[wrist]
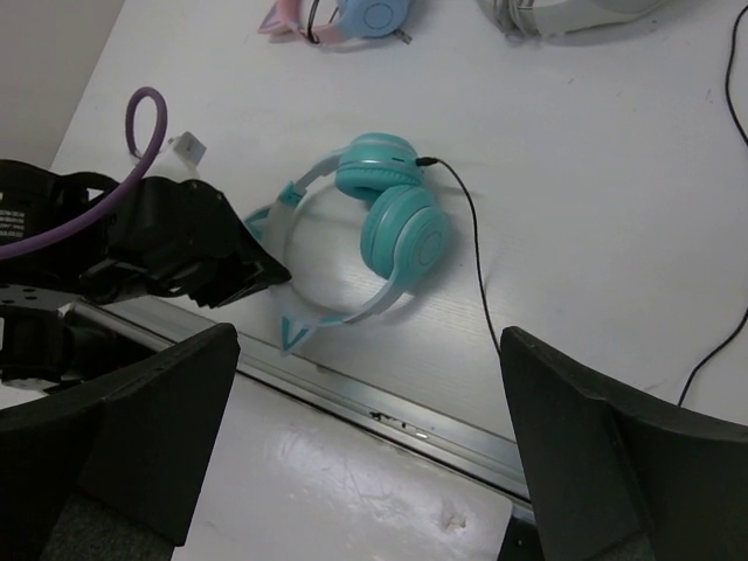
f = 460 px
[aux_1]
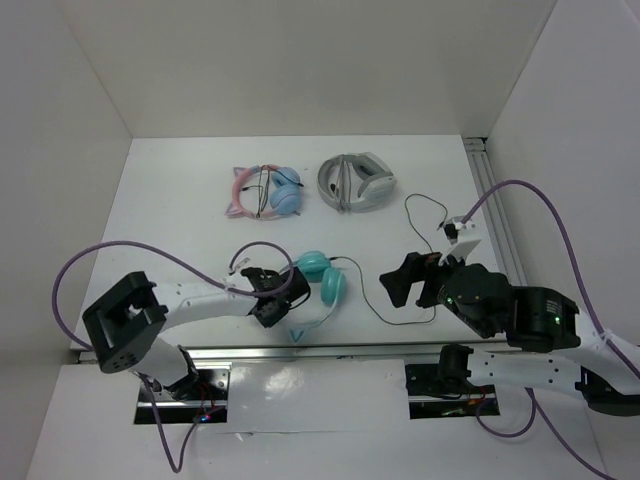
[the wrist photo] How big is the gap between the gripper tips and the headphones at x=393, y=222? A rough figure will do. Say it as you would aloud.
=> Two hundred fifty-three millimetres.
